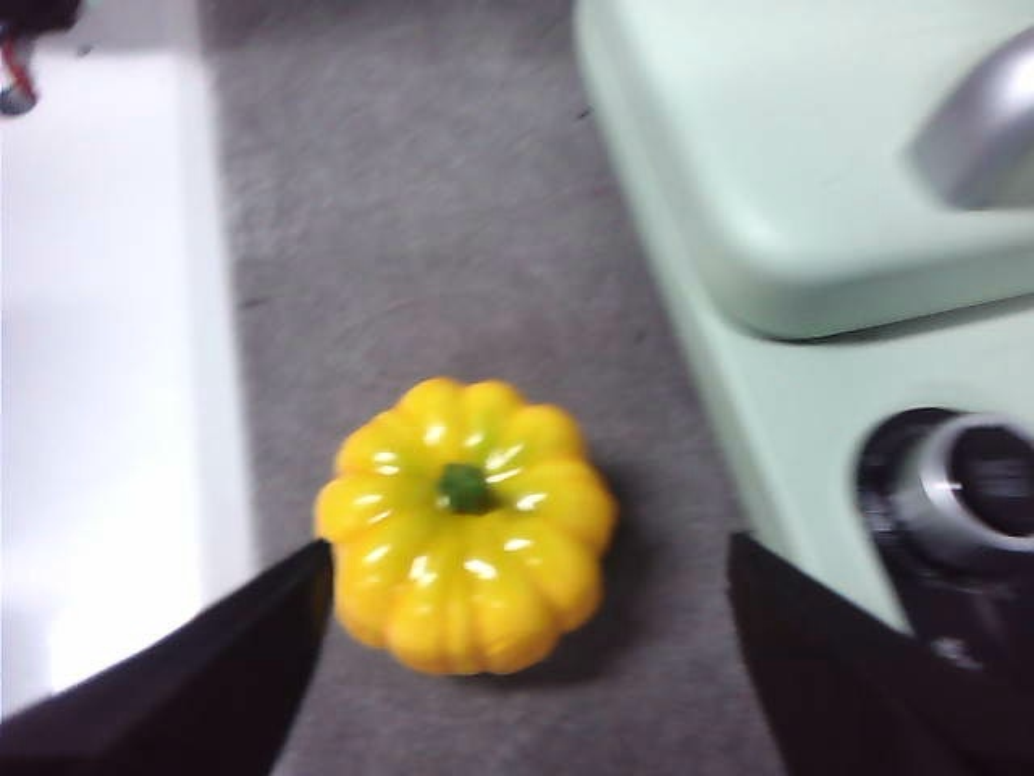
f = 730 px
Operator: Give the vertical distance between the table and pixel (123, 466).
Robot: It's 0.0 centimeters up.
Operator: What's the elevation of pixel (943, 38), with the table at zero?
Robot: It's 9.1 centimeters up.
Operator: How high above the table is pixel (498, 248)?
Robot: It's 0.0 centimeters up.
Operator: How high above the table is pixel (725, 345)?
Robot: Its height is 5.6 centimeters.
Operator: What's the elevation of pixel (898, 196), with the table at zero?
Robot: Its height is 9.1 centimeters.
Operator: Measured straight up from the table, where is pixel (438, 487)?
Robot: It's 5.6 centimeters up.
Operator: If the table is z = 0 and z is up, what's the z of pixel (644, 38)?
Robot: It's 8.5 centimeters up.
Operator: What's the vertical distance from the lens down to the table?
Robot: The camera is at 23.4 centimeters.
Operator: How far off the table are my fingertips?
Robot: I'd estimate 11.0 centimeters.
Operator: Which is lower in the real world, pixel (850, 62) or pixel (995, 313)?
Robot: Pixel (995, 313) is lower.
